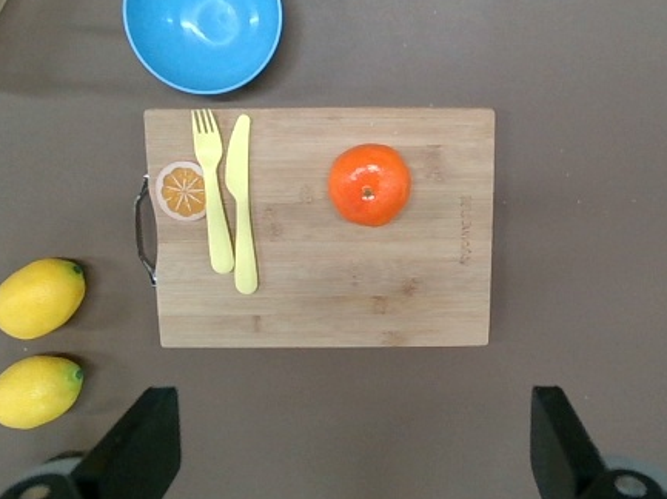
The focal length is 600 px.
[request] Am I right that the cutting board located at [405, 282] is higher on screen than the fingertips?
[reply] Yes.
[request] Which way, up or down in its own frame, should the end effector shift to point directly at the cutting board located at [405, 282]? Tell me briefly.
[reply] Move the gripper down.
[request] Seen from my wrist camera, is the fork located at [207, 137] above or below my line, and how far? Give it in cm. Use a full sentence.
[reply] The gripper-frame vertical offset from the gripper line to the fork comes out to 6.2 cm up.
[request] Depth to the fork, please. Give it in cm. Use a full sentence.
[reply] From the viewpoint of this photo, the fork is 55.4 cm away.
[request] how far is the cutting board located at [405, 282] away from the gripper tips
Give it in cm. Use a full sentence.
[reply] The straight-line distance between the gripper tips and the cutting board located at [405, 282] is 42.3 cm.
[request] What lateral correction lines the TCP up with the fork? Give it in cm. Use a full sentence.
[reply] The sideways correction needed to align the end effector with the fork is 16.5 cm left.
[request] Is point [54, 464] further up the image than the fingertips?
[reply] No.
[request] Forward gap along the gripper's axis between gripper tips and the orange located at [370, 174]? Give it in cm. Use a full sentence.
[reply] The axial distance from the jaws to the orange located at [370, 174] is 35.0 cm.
